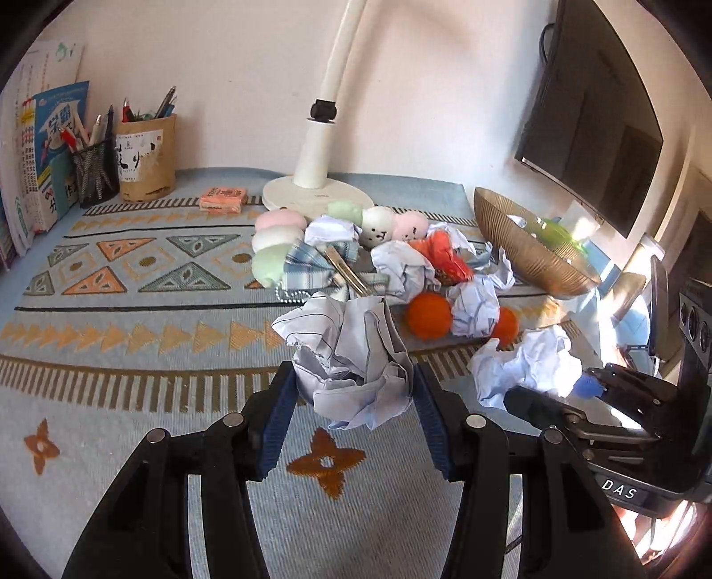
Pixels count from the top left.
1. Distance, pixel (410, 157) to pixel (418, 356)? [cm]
approx 40.0 centimeters
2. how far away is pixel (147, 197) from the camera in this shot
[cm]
28.6 centimeters or so.
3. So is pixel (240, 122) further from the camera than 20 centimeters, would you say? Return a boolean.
True
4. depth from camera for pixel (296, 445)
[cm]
13.7 centimeters, roughly.
